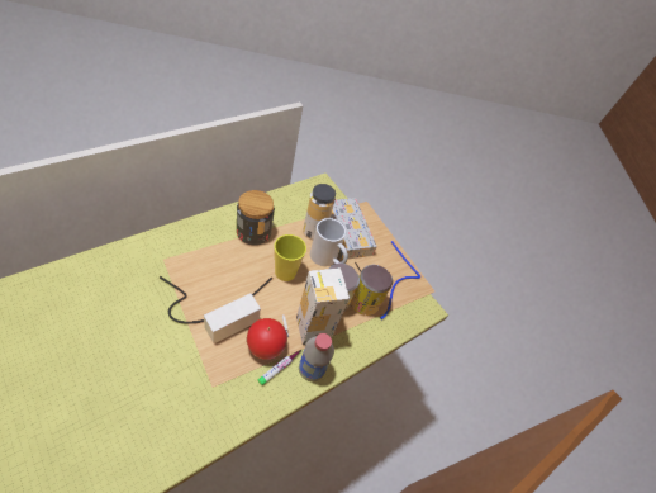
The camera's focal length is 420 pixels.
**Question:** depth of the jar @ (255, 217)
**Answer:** 955 mm

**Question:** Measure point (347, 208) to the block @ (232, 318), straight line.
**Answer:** 450 mm

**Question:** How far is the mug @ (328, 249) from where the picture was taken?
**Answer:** 983 mm

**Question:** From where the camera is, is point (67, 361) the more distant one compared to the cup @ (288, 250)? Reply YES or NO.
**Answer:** NO

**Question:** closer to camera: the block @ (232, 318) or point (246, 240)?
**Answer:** the block @ (232, 318)

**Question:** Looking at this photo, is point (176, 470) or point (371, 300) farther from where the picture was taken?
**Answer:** point (371, 300)

